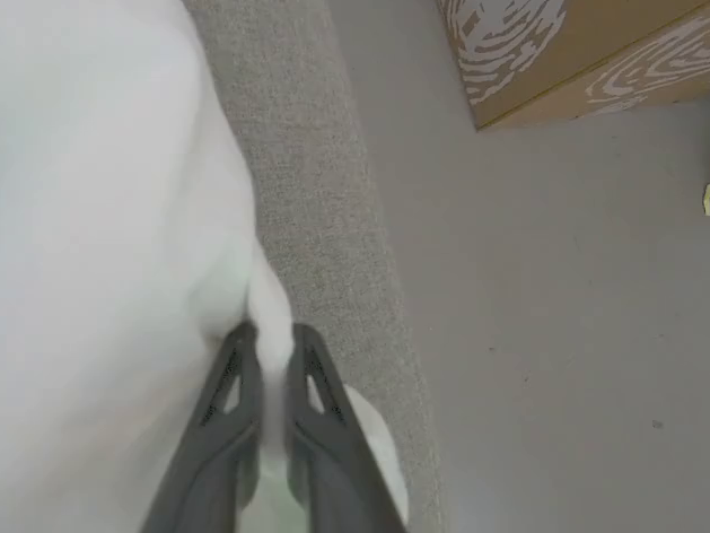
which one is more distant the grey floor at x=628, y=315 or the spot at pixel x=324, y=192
The grey floor at x=628, y=315 is more distant.
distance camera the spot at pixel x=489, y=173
Around 691 millimeters.
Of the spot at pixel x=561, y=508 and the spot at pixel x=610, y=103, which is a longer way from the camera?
The spot at pixel x=610, y=103 lies farther out.
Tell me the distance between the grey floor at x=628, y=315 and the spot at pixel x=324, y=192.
~685 millimeters
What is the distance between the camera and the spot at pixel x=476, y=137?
I'd say 696 millimeters.
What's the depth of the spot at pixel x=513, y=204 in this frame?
About 699 millimeters from the camera.
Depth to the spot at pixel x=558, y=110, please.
694 millimeters or so.
